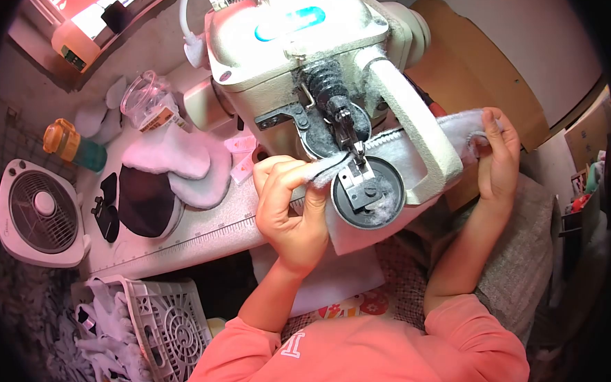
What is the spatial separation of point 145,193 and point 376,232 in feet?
1.162

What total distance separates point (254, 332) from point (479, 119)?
0.400 m

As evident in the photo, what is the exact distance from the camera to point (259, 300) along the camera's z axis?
25.7cm

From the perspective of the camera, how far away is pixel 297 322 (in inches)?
14.81

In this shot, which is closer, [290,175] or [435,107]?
[290,175]

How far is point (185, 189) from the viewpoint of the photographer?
299 mm

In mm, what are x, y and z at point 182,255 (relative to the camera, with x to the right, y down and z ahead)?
(-218, 118, 321)

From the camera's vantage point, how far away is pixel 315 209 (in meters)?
0.181

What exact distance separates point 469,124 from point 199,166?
1.218 ft

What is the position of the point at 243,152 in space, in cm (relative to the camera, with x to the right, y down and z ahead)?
(-10.3, -6.5, 34.3)

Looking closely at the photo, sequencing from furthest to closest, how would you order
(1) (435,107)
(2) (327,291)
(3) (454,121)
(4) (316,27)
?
(2) (327,291)
(1) (435,107)
(3) (454,121)
(4) (316,27)

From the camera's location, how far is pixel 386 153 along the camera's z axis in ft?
0.543

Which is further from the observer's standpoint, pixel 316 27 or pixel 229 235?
pixel 229 235

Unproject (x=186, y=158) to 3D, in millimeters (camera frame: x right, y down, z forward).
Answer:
(-193, -51, 305)

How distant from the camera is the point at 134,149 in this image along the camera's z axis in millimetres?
284

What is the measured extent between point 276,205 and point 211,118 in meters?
0.122

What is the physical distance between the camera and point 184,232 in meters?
0.326

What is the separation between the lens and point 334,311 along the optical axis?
0.366 m

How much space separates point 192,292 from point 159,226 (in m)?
0.349

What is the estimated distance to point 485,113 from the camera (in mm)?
151

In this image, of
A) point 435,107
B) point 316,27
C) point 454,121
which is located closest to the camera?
point 316,27

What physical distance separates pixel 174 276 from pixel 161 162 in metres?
0.385

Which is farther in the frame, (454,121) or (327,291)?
(327,291)
